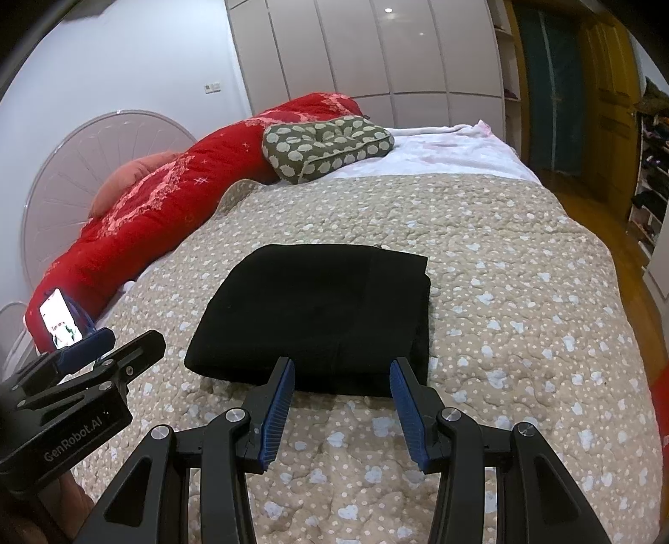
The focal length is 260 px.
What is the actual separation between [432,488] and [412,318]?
0.408 ft

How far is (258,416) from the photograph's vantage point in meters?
0.077

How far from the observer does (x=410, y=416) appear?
81 mm

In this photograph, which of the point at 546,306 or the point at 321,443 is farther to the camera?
the point at 546,306

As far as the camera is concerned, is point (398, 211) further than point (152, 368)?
Yes

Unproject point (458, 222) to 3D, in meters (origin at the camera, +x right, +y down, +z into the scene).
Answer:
(0.184, -0.077, 0.357)

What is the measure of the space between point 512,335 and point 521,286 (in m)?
0.074

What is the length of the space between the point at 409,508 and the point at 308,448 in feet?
0.280

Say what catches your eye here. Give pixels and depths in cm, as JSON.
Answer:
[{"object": "folded pants", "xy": [319, 311], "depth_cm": 21.1}]

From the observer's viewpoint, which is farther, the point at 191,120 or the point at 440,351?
the point at 191,120

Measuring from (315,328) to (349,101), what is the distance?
1.350 m

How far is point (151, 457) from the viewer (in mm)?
48

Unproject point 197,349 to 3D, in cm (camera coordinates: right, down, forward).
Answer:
(-12.2, 6.6, 20.3)

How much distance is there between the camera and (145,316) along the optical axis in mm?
333

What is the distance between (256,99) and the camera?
6.536ft

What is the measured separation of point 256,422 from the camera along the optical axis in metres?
0.074

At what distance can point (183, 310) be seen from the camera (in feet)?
1.061

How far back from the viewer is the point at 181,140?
1.435m
